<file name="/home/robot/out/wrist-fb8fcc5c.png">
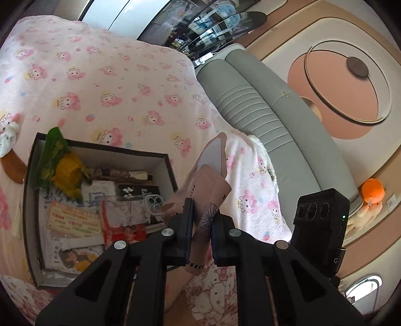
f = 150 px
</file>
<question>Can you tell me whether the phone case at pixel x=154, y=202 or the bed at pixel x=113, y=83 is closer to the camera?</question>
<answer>the phone case</answer>
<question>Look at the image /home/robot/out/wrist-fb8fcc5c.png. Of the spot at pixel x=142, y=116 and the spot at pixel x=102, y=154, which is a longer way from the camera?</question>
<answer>the spot at pixel x=142, y=116</answer>
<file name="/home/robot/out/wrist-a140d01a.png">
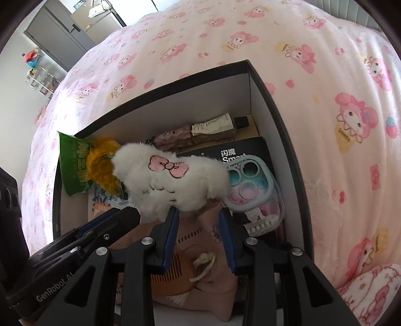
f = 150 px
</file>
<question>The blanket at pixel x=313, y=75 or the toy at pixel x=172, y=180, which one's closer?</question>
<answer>the toy</answer>
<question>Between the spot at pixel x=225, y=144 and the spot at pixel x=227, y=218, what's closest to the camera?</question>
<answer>the spot at pixel x=227, y=218</answer>
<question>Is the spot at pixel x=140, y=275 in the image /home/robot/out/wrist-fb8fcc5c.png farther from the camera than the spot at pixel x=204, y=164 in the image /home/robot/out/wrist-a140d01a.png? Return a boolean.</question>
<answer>false</answer>
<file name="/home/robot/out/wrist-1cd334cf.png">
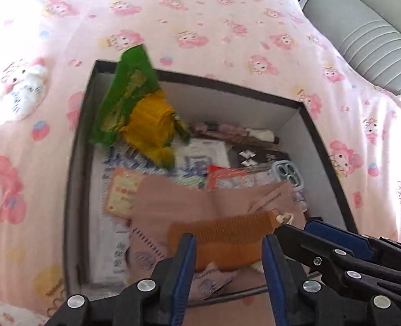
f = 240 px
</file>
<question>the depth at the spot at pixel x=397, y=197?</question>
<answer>15.9 inches</answer>
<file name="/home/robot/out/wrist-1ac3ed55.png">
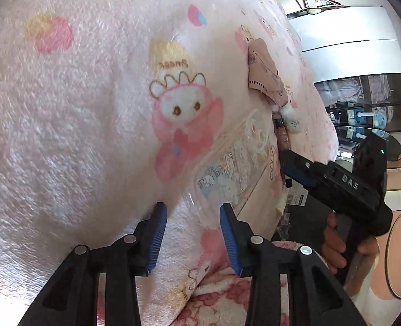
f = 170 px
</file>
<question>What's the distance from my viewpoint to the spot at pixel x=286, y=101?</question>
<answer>10.1 inches</answer>
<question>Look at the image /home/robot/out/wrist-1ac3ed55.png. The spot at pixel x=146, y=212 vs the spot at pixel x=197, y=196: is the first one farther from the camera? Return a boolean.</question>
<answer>false</answer>
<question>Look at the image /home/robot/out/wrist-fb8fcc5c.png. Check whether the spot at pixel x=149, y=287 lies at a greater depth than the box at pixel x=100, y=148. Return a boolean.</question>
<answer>false</answer>
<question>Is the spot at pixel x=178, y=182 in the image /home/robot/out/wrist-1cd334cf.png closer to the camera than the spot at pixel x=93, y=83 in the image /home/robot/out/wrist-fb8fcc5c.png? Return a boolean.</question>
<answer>true</answer>
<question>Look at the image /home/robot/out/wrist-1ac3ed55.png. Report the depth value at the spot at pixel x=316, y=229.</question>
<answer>9.2 inches</answer>
